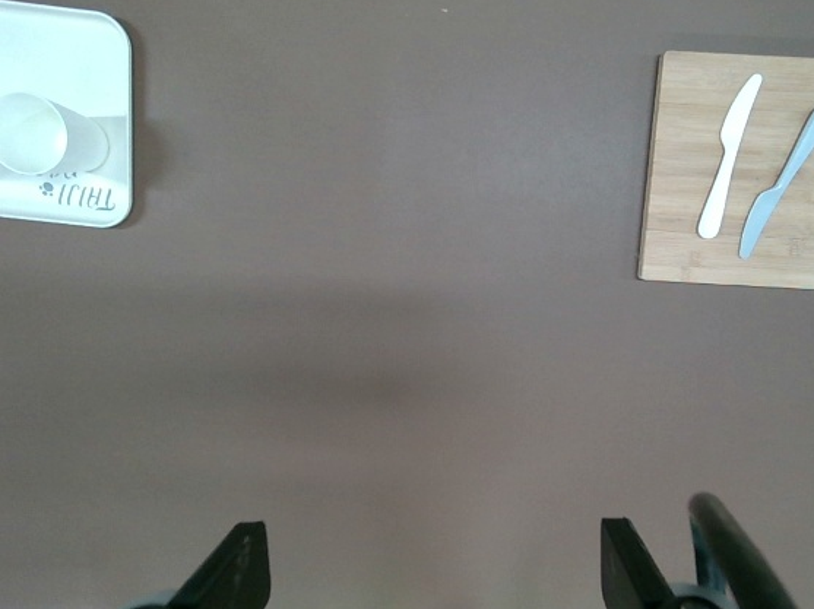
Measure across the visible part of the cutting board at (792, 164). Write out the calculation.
True size ≈ 23.8 cm
Edge pixels: (786, 287), (798, 58)
Apparent size = √((798 - 786)² + (287 - 58)²) = 229 px
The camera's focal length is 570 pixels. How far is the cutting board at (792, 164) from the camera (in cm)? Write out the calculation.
Distance = focal length × true size / apparent size = 570 × 23.8 / 229 = 59.2 cm
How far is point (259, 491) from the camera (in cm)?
68.0
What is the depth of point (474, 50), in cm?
58.8
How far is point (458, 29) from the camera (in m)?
0.585
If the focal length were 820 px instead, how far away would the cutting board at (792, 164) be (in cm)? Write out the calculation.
Distance = focal length × true size / apparent size = 820 × 23.8 / 229 = 85.2 cm
